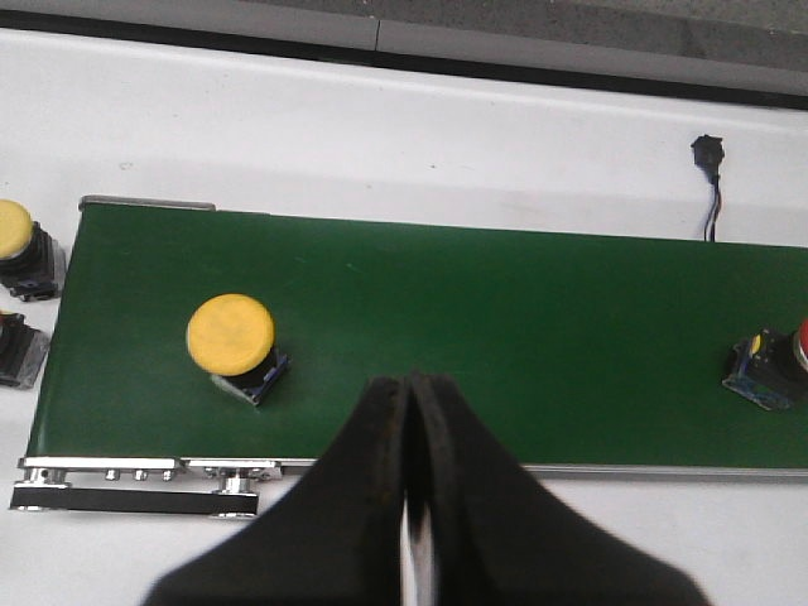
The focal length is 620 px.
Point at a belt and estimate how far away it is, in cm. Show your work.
Location: (505, 328)
Endpoints: (55, 331), (740, 342)
Size in pixels = √((740 − 55)² + (342 − 331)²) = 685 px
Physical size ≈ 40.4 cm
Distance = focal length × physical size / size in pixels = 620 × 40.4 / 685 = 36.6 cm
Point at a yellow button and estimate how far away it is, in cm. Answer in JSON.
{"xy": [230, 336], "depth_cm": 30.0}
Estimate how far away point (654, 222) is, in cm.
49.9
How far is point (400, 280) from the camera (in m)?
0.38
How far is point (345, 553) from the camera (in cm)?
6.2
